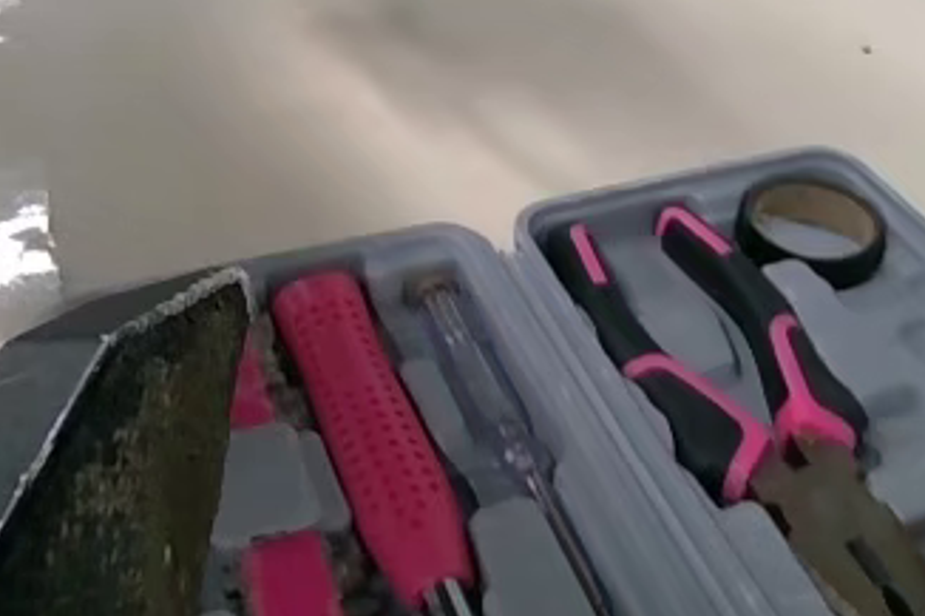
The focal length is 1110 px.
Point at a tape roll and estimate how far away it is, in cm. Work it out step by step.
Pixel: (787, 214)
Edges: (741, 205), (883, 252)
Size in pixels = sqrt((883 - 741)**2 + (252 - 205)**2) = 150 px
Real size ~ 4.3 cm
Depth = focal length * real size / size in pixels = 1110 * 4.3 / 150 = 31.8 cm
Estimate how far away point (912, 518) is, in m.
0.247
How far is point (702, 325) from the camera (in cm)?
29.4
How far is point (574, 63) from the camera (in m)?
0.424
